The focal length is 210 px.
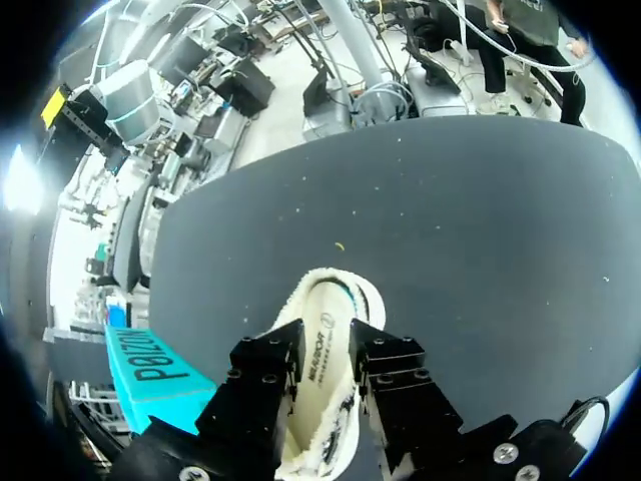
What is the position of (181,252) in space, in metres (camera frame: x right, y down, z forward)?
(-0.311, 0.012, 0.378)

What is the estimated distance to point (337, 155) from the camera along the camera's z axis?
24.2cm

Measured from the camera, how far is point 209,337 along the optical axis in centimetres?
27.9

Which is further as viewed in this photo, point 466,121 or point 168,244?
point 168,244

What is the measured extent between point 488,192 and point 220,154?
206.5 centimetres

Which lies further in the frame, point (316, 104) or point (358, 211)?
point (316, 104)

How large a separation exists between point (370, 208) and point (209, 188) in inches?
13.36

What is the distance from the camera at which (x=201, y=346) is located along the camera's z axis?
285mm

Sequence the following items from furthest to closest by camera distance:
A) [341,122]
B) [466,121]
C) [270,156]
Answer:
1. [341,122]
2. [270,156]
3. [466,121]

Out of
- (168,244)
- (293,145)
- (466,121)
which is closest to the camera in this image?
(466,121)

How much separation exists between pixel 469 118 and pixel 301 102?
173.1cm

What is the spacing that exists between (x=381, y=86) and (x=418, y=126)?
2.541 ft

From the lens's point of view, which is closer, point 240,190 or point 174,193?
point 240,190

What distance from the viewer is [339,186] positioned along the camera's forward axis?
230mm

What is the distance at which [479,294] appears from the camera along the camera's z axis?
0.14 meters

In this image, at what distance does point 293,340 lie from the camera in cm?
9.0

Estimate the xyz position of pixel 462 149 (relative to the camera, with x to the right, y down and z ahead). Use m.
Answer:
(0.143, -0.102, 0.172)

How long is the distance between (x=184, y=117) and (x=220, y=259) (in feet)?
6.48

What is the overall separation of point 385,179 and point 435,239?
81 mm

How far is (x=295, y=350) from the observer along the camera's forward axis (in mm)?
85

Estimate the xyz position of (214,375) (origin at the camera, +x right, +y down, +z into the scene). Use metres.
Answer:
(-0.179, 0.207, 0.259)

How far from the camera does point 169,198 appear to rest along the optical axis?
1.01 m

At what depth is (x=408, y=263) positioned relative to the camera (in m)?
0.18
